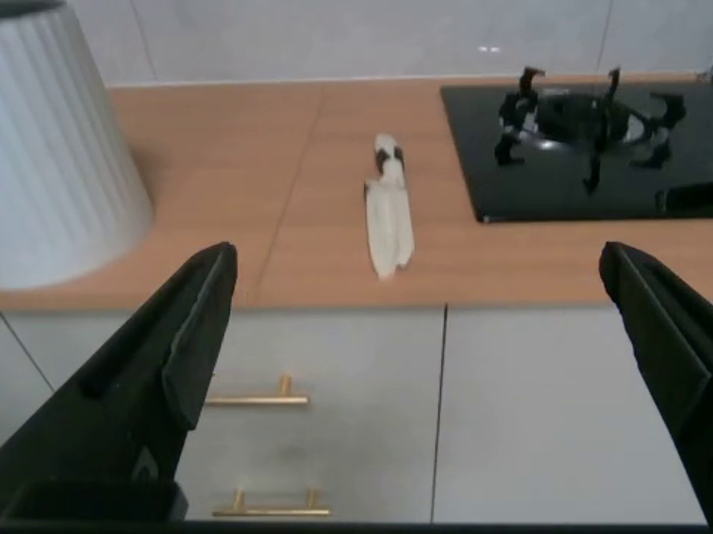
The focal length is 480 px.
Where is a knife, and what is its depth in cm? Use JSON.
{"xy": [388, 220], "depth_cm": 44.3}
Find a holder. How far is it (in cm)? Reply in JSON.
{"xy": [21, 141], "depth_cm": 34.4}
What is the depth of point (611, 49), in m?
0.836
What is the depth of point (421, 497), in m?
0.701
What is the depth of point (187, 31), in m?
0.825
